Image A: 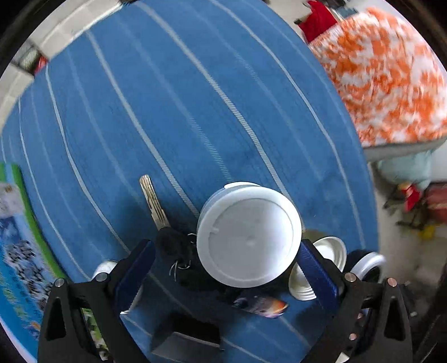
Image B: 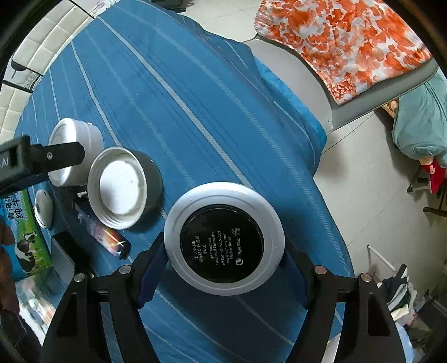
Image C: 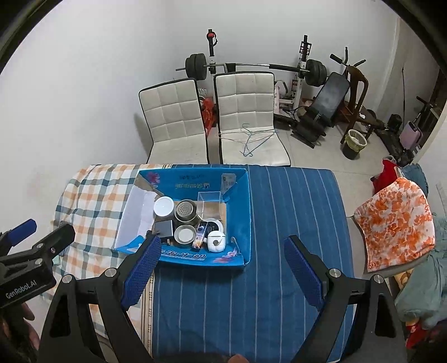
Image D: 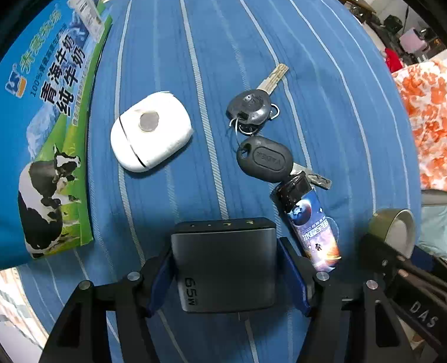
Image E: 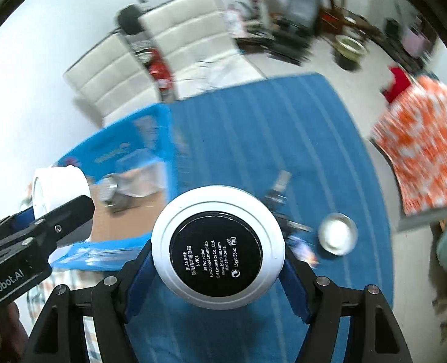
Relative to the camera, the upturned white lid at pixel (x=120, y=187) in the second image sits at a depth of 12.2 centimeters.
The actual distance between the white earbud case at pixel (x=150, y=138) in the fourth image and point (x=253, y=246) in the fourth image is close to 9.7 centimeters.
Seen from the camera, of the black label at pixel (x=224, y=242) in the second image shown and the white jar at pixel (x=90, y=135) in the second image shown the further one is the white jar.
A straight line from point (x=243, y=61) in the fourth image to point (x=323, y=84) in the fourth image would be 8.2 centimeters long.
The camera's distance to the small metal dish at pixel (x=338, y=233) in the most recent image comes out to 25.9 centimeters.
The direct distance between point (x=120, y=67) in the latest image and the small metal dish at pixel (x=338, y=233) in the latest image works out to 113.9 centimeters.
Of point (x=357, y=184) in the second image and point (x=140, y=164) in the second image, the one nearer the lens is point (x=140, y=164) in the second image.
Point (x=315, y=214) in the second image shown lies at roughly 13.5 centimeters from the camera.
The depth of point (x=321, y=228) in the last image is 27.1 centimeters.
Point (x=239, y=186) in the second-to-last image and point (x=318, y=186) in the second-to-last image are 6.7 centimeters apart.
